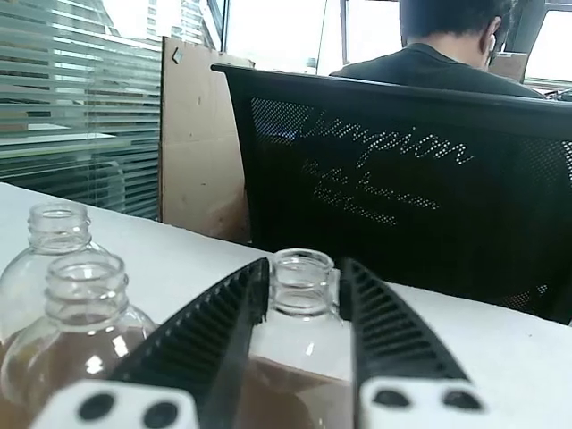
which farther the point at x=101, y=185 vs the point at x=273, y=17: the point at x=273, y=17
shallower of the point at x=164, y=88 and the point at x=162, y=307: the point at x=162, y=307
the point at x=382, y=179 depth (from camera): 46cm
the point at x=96, y=96 depth from viewpoint: 97cm
the point at x=164, y=88 / the point at x=162, y=307 distance: 96cm
